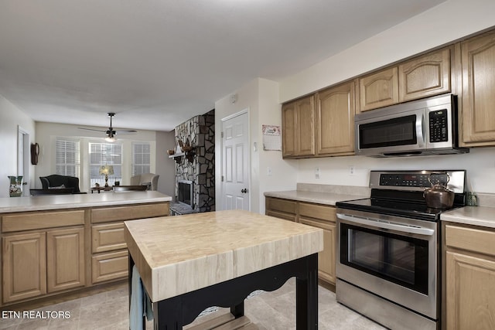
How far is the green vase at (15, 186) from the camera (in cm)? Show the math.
Endpoints: (15, 175), (15, 197)
Actual size ≈ 31.7 cm
Size in the image = 197 − 175 = 22 px
Focal length ≈ 250 px
Distance from the camera = focal length × actual size / size in the image = 250 × 31.7 / 22 = 360.2 cm
